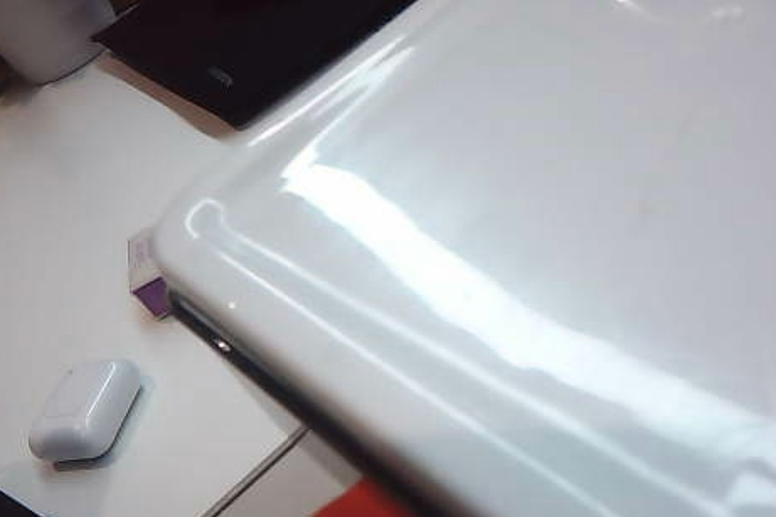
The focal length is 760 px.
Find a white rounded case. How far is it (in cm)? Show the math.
Location: (85, 406)
Opposite edges: (57, 464), (111, 361)
Apparent size = √((111 - 57)² + (464 - 361)²) = 116 px
True size ≈ 5.5 cm
Depth = focal length × true size / apparent size = 760 × 5.5 / 116 = 36.0 cm
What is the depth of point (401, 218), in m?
0.112
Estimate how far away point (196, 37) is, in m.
0.649
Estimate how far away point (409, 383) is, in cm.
8.9
